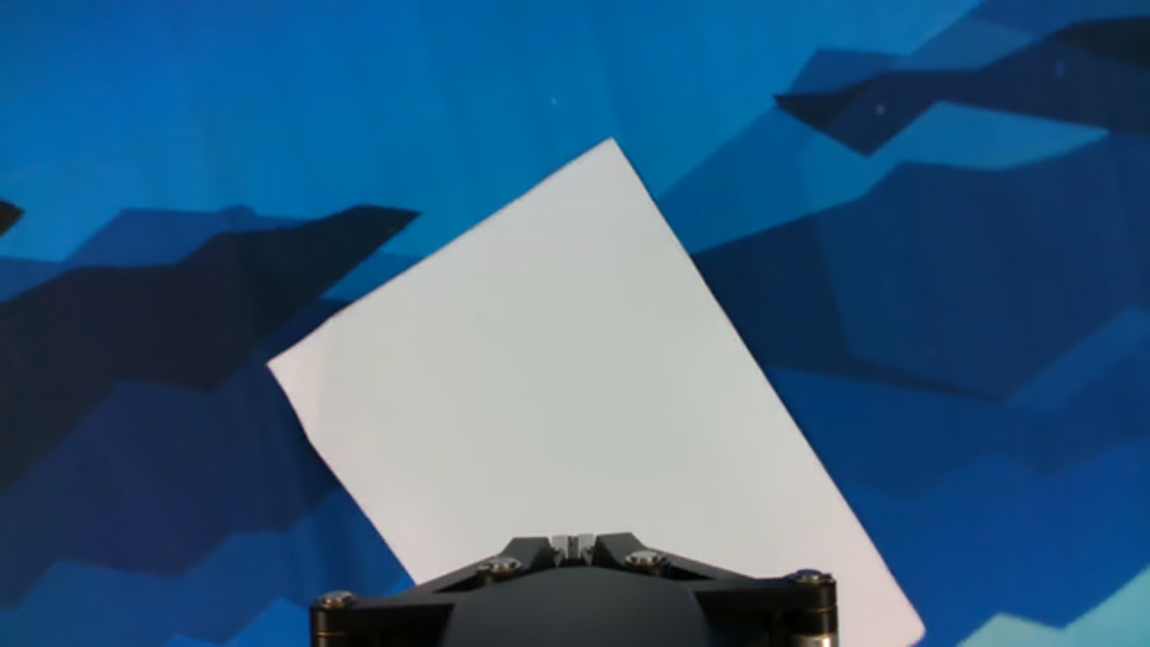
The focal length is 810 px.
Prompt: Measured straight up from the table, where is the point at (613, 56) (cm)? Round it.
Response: 0 cm

